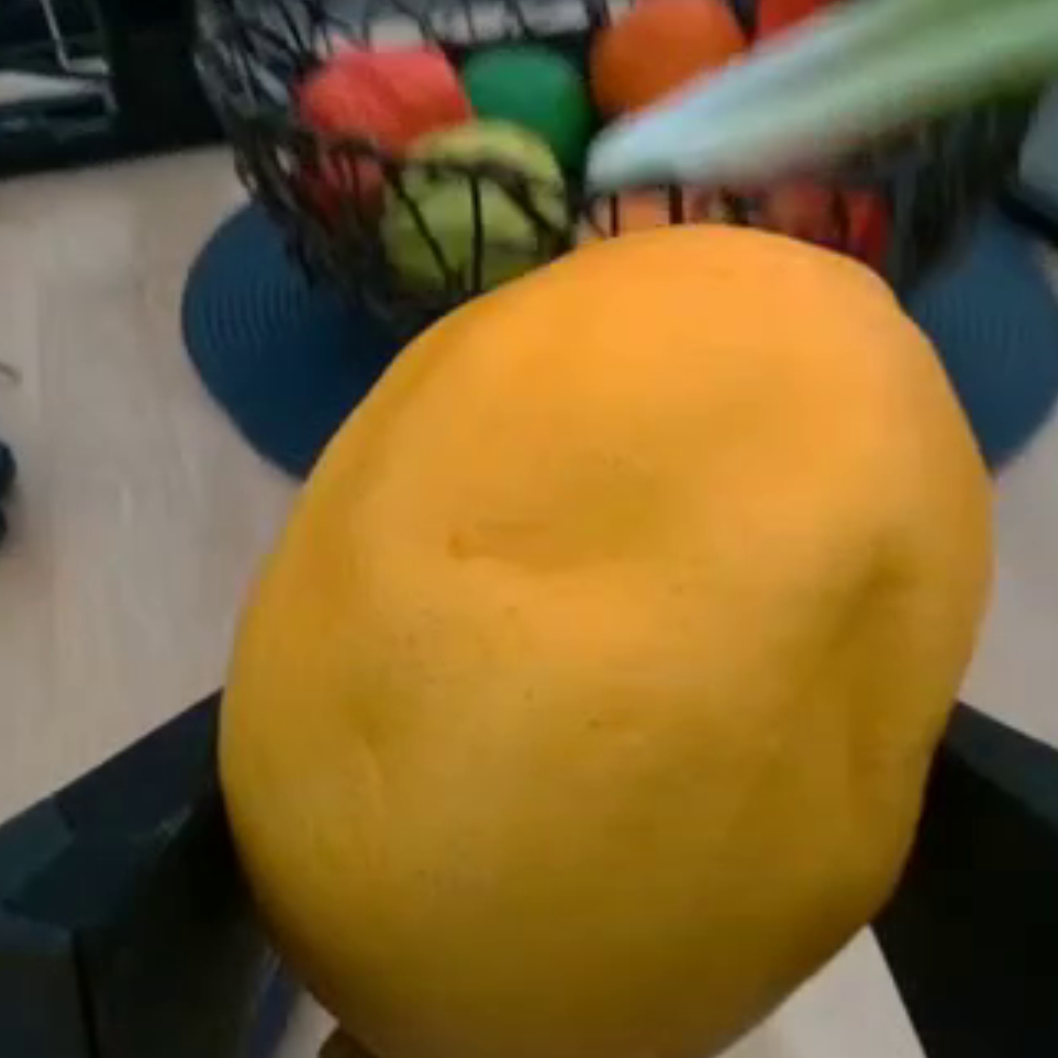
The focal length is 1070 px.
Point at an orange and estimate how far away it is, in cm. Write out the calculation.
Location: (677, 37)
Opposite edges: (590, 77), (727, 3)
Apparent span = √((727 − 590)² + (77 − 3)²) = 156 px
True span ≈ 6.5 cm
Distance = focal length × true span ÷ apparent span = 1070 × 6.5 ÷ 156 = 44.6 cm
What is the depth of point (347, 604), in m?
0.08
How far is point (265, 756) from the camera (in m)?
0.08
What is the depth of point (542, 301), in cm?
8.2
